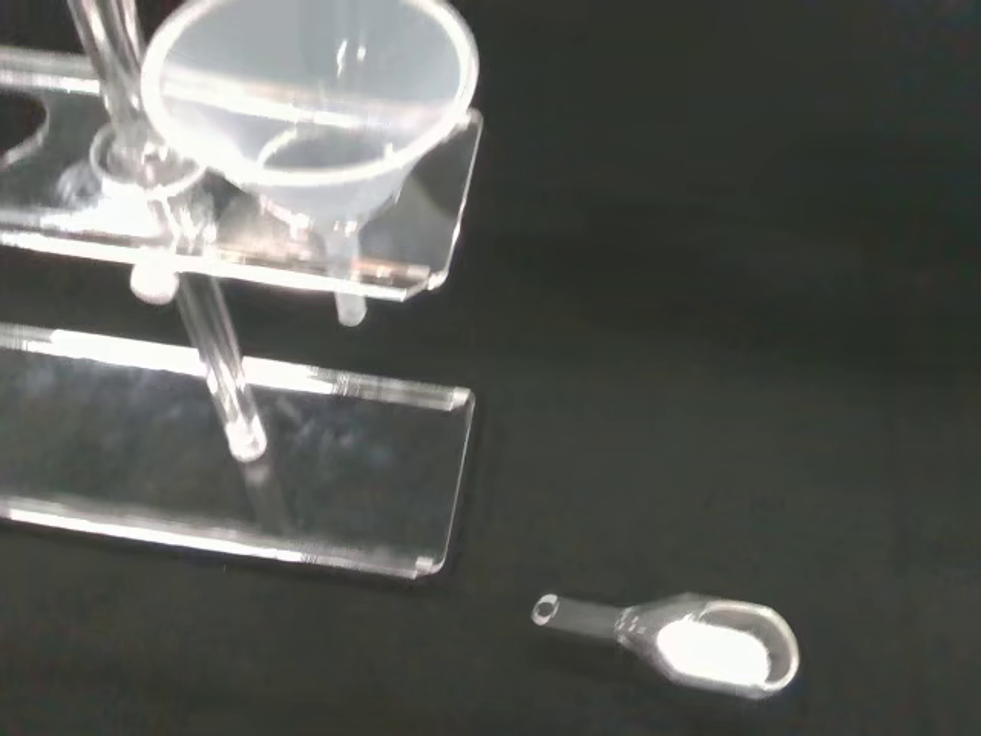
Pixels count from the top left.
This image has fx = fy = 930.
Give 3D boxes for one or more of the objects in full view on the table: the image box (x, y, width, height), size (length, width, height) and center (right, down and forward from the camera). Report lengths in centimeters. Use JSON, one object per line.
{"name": "clear scoop", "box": [532, 593, 268, 106], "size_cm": [10.5, 3.1, 2.1], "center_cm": [7.1, 11.1, 38.6]}

